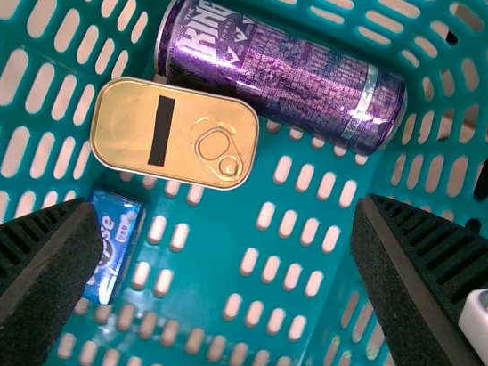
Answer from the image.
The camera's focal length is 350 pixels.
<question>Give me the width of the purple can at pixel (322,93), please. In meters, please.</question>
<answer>Close to 0.051 meters.</answer>
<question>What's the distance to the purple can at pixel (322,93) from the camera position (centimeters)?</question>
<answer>It's about 20.7 centimeters away.</answer>
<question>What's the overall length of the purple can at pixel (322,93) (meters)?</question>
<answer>It's 0.151 meters long.</answer>
